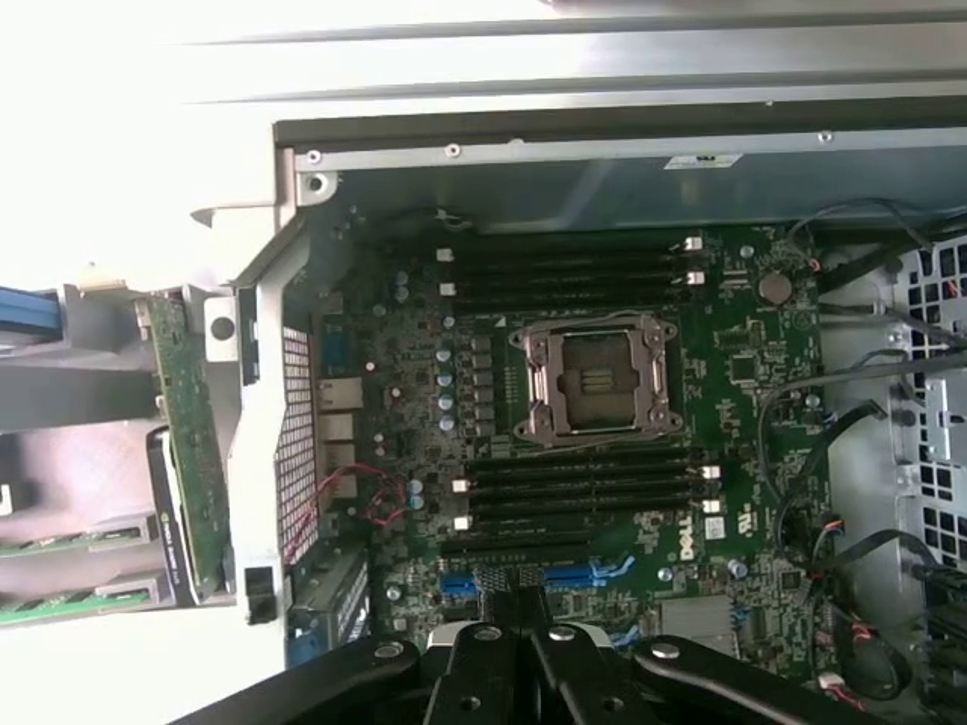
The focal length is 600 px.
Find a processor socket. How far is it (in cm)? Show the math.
Location: (599, 376)
Edge pixels: (529, 384), (666, 374)
Size in the image = √((666 - 529)² + (384 - 374)²) = 137 px
Real size ≈ 8.4 cm
Depth = focal length × real size / size in the image = 600 × 8.4 / 137 = 36.8 cm
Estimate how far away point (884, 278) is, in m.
0.387
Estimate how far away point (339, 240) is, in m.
0.283
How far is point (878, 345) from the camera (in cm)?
38.2
